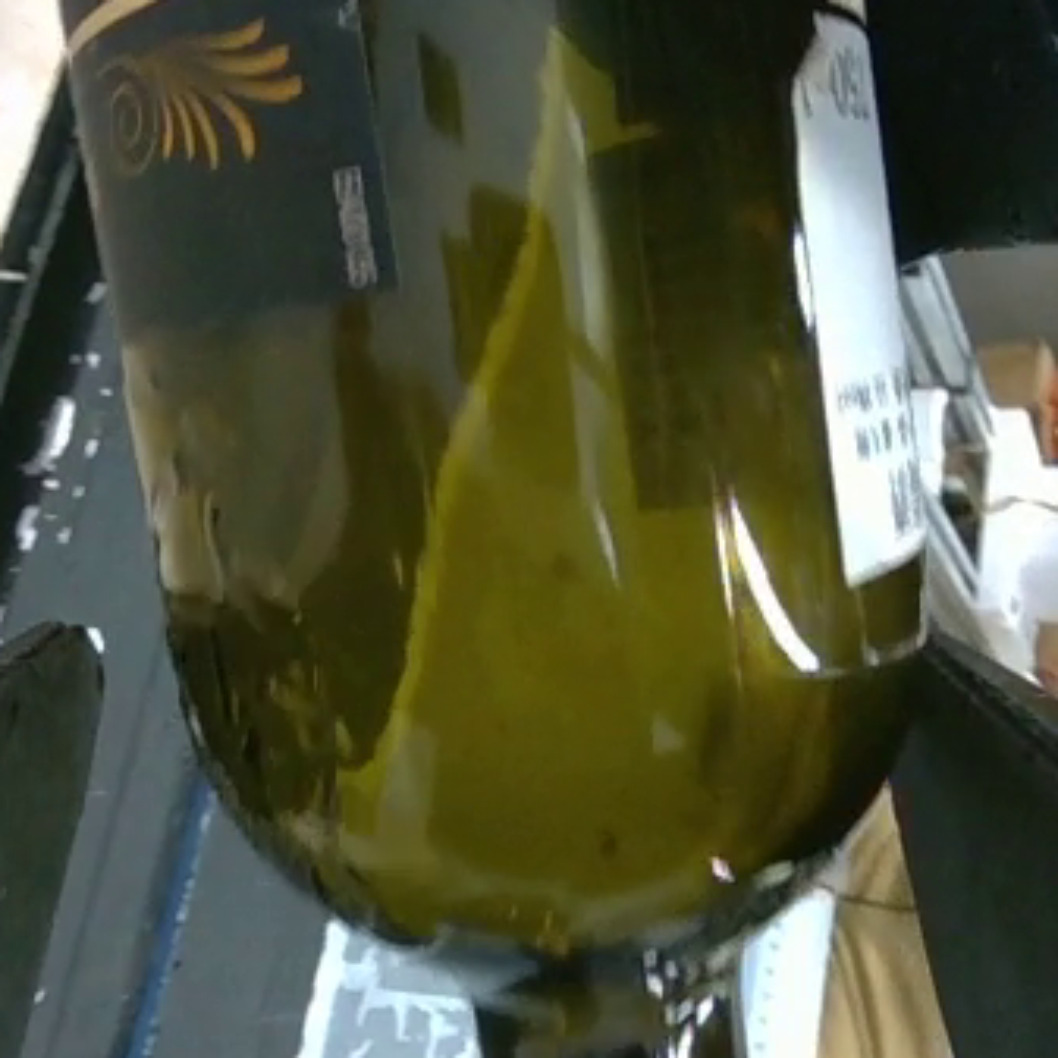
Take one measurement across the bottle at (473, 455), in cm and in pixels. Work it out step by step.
True size ≈ 6.4 cm
Endpoints: (150, 496), (904, 402)
Size in the image = √((904 - 150)² + (496 - 402)²) = 760 px
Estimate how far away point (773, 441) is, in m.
0.104
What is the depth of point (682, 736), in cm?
10.3
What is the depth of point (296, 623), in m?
0.106
